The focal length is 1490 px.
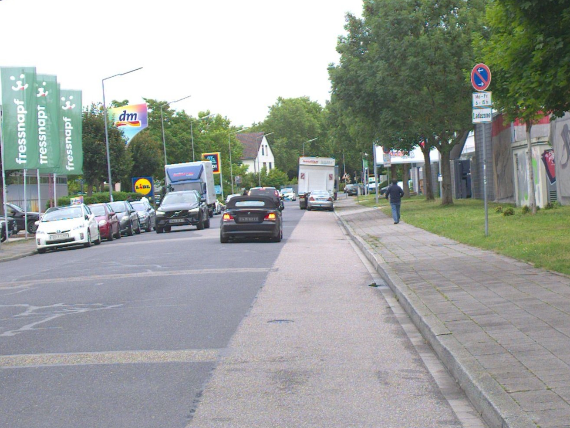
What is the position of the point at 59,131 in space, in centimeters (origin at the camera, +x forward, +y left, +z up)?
(6203, 935, 339)

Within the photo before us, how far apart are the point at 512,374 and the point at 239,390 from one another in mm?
1980

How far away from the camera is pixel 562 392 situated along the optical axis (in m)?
9.76

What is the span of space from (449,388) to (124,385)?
2.46 metres

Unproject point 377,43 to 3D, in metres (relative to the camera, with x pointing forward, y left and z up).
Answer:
(68.09, -4.21, 7.72)

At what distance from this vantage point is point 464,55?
62.7 metres

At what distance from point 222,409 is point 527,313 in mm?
5824

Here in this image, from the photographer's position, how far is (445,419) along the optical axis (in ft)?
31.9

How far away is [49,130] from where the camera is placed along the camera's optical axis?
58.4 metres

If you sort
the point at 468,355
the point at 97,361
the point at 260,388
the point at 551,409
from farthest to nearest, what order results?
the point at 97,361 → the point at 468,355 → the point at 260,388 → the point at 551,409

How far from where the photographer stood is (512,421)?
28.7ft

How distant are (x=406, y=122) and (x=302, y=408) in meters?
54.2

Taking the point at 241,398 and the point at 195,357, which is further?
the point at 195,357

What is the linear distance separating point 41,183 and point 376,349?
4890 cm

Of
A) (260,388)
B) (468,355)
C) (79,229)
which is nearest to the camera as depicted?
(260,388)

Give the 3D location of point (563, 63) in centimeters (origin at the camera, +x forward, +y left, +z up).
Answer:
(2195, -410, 221)

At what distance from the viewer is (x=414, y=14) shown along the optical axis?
63718 millimetres

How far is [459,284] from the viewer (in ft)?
65.9

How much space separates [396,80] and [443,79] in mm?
2074

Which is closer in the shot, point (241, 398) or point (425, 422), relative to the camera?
point (425, 422)

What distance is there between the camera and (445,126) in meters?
66.2

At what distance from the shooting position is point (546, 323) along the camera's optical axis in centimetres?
1403

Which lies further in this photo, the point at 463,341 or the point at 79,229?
the point at 79,229
